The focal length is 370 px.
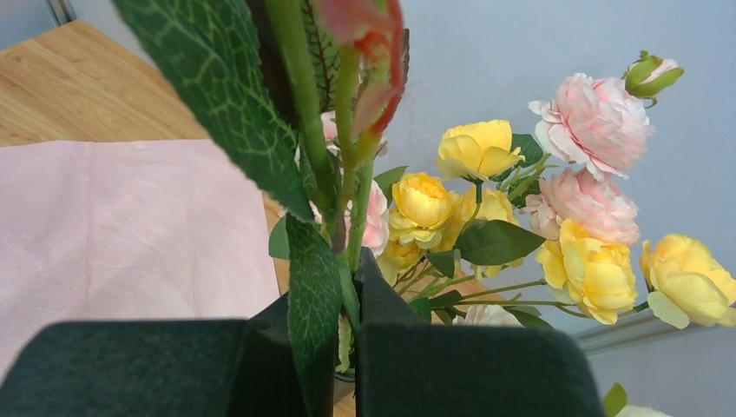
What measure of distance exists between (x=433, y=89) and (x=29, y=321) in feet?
2.014

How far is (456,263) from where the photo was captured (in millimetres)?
245

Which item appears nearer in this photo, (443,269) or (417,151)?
(443,269)

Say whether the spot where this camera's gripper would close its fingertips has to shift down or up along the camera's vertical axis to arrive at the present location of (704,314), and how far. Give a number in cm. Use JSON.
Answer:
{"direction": "down", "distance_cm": 4.1}

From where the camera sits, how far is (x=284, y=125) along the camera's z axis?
0.073m

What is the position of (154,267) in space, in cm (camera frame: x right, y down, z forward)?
(-32.1, 9.3, 56.6)

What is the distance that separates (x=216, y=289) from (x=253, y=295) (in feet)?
0.187

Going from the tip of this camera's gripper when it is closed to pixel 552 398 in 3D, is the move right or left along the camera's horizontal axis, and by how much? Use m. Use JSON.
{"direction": "right", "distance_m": 0.021}

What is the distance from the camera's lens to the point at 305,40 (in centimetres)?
6.8

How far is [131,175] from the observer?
63.1 cm

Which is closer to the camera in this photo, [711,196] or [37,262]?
[711,196]

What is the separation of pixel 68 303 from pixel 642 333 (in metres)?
0.817

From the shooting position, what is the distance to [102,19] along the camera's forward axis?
0.740 metres

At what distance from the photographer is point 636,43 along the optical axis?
1.153 feet

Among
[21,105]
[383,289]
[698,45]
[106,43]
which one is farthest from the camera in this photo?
[106,43]

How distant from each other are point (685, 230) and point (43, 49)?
3.566ft

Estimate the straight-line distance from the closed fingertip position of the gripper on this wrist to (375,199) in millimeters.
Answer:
113

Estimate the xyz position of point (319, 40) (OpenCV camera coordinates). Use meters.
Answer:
(-0.009, -0.031, 0.071)

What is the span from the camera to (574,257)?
0.747ft

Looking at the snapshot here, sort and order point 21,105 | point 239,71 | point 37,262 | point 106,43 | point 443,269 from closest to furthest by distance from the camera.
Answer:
point 239,71 → point 443,269 → point 37,262 → point 21,105 → point 106,43

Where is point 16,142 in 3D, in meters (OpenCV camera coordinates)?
(-0.571, -0.104, 0.607)

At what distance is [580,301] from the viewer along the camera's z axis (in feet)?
0.753

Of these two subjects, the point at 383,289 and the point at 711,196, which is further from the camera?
the point at 711,196

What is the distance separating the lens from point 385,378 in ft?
0.100

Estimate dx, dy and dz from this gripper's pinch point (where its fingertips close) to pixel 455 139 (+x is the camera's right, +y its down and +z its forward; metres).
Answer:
(0.062, -0.061, 0.083)

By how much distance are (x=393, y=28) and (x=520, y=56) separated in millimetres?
398

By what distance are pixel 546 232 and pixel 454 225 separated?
64 millimetres
